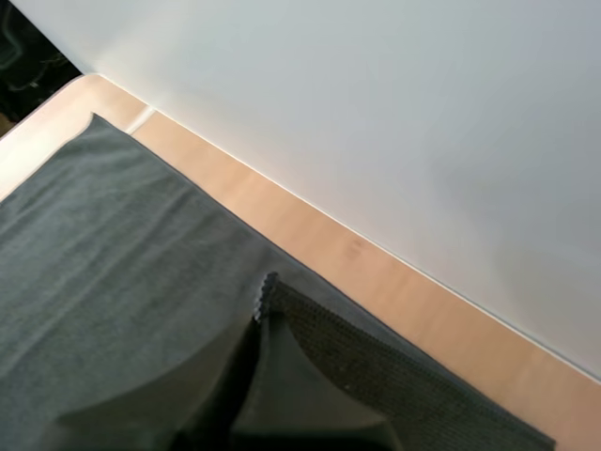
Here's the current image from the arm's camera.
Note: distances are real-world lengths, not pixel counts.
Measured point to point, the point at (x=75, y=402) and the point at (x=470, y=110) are 34.1 cm apart.
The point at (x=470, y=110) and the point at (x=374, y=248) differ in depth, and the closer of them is the point at (x=470, y=110).
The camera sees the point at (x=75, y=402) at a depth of 28.7 cm.
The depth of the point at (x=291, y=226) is 31.4 cm.
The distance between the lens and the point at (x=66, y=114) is 52.8 cm.
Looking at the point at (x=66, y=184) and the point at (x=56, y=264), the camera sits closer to the point at (x=56, y=264).
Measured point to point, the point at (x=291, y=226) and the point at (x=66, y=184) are 30.5 cm apart.
